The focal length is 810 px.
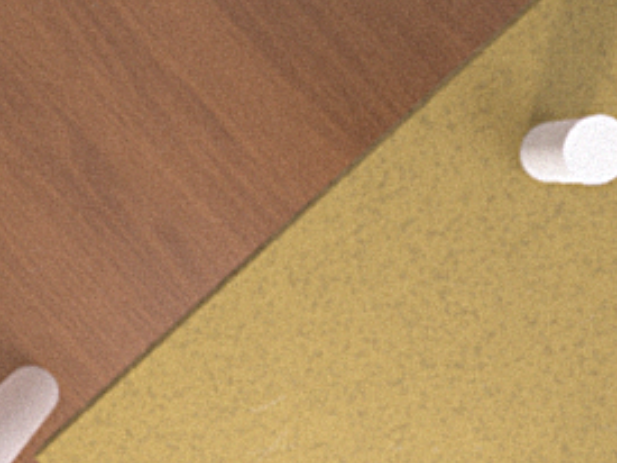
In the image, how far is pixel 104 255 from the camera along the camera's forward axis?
1.310 m

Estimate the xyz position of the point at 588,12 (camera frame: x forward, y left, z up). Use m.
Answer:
(0.491, -0.160, 0.125)

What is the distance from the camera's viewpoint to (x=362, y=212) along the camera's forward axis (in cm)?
48.9

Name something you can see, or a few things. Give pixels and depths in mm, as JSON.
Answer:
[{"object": "cylinder", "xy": [577, 149], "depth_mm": 430}]

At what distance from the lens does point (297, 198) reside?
1.329 meters

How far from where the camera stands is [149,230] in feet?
4.307

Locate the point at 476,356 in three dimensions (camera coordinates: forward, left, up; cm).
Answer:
(50.2, -10.3, -7.7)

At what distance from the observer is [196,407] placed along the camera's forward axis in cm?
49.1

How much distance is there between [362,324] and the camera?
49.5cm

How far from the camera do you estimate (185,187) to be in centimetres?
131.2

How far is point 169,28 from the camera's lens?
1290 millimetres
